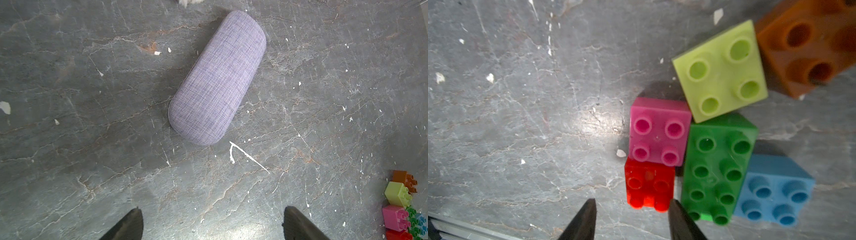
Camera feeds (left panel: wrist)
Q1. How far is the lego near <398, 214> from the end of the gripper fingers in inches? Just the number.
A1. 15.2

